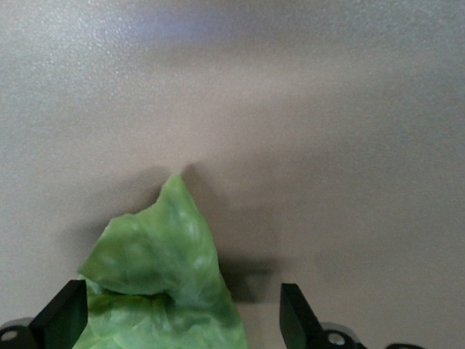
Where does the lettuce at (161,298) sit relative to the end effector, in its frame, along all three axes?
1.0 cm left, 0.7 cm up and 1.5 cm back.
